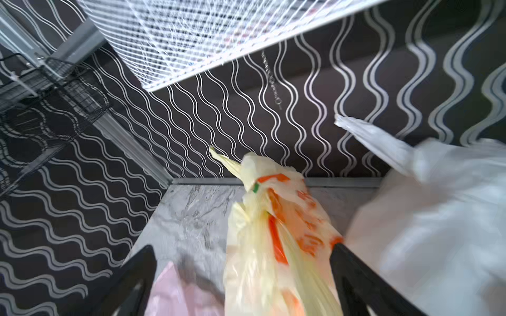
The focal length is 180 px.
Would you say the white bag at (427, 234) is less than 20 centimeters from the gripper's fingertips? Yes.
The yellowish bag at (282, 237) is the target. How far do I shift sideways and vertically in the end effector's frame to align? 3.6 centimeters right, then 6.3 centimeters down.
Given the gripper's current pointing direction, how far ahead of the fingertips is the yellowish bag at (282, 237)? 6.4 centimeters.
